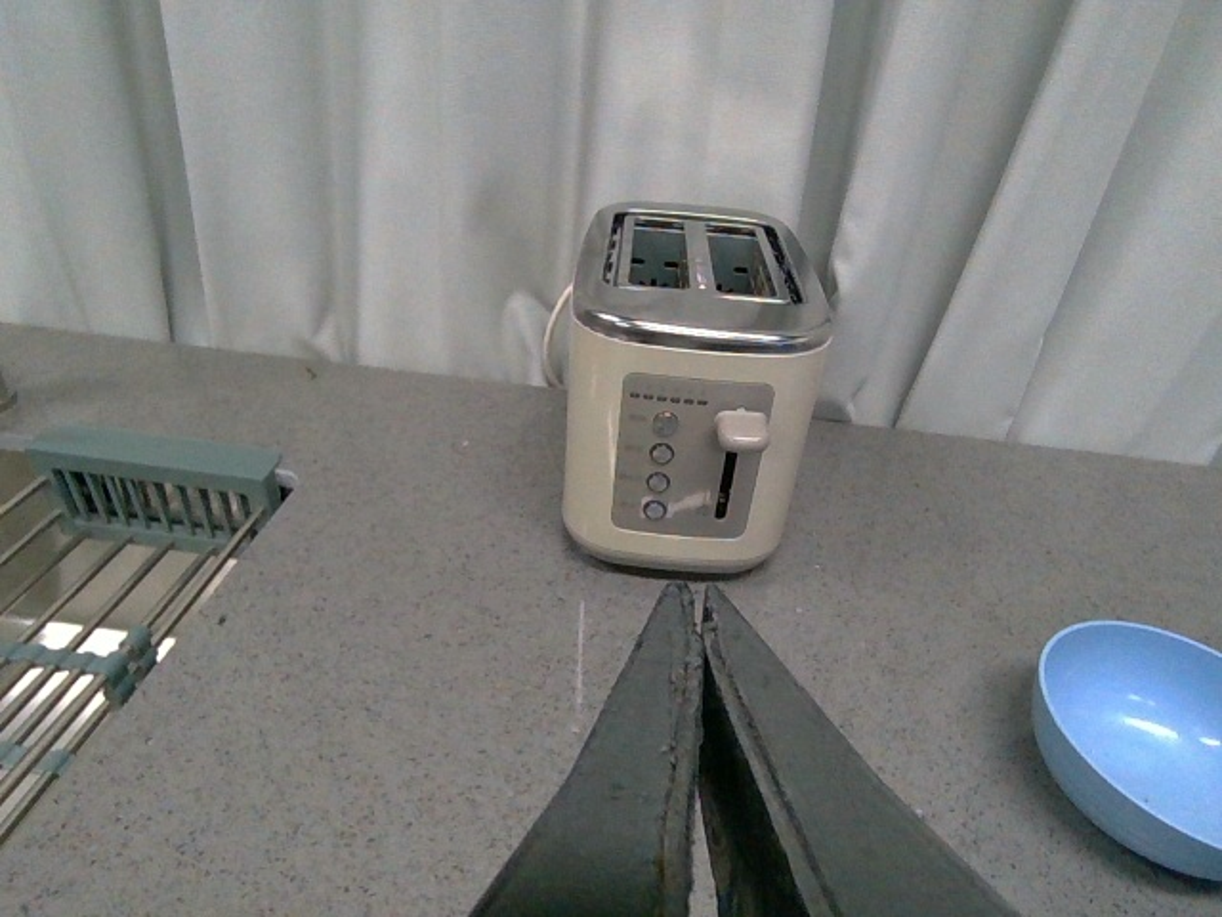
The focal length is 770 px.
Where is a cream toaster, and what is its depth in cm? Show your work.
Pixel: (701, 316)
Edges: (568, 381), (816, 395)
Apparent span = √((816 − 568)² + (395 − 381)²) = 248 px
True span ≈ 14.3 cm
Depth = focal length × true span ÷ apparent span = 770 × 14.3 ÷ 248 = 44.4 cm
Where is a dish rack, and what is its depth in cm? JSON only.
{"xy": [128, 524], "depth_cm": 61.0}
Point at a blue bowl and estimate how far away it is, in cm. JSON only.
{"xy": [1127, 705], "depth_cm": 42.1}
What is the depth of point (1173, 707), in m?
0.414
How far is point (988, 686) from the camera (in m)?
0.449
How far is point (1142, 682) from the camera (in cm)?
42.1
